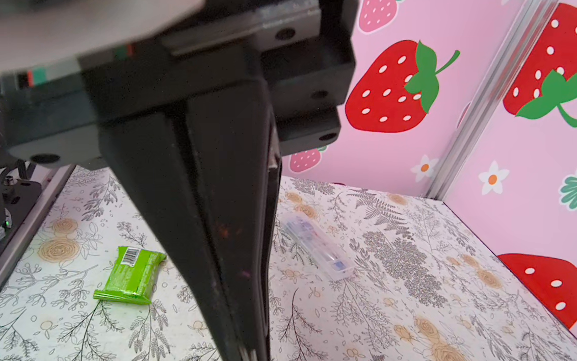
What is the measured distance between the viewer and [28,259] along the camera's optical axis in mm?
329

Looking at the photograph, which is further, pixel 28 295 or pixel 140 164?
pixel 28 295

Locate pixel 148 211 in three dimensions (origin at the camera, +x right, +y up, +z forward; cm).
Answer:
(-3.7, -0.8, 8.7)

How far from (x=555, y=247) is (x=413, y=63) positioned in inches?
15.01

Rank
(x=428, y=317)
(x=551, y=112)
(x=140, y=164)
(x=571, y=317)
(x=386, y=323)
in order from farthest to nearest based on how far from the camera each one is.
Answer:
(x=551, y=112)
(x=571, y=317)
(x=428, y=317)
(x=386, y=323)
(x=140, y=164)

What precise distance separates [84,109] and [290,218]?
18.16 inches

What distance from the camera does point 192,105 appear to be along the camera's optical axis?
0.085 meters

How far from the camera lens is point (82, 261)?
34.8cm

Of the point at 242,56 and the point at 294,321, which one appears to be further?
the point at 294,321

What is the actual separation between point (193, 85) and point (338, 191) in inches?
23.79

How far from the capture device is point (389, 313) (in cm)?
42.1

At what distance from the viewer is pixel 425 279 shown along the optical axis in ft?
1.660

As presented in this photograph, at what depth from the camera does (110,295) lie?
0.309m

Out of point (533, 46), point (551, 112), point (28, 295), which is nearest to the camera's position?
point (28, 295)

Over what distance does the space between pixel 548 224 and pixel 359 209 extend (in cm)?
30.3

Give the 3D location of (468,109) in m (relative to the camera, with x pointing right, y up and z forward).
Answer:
(0.366, 0.130, 0.757)

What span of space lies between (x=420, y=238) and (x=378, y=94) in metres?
0.275

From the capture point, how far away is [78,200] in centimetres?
43.1

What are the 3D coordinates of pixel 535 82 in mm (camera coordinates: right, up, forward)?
(438, 159, 671)

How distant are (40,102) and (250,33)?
5.7 cm

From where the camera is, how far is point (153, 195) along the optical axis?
0.283 feet

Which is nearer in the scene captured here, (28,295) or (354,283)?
(28,295)

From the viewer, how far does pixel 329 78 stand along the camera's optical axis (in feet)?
0.368
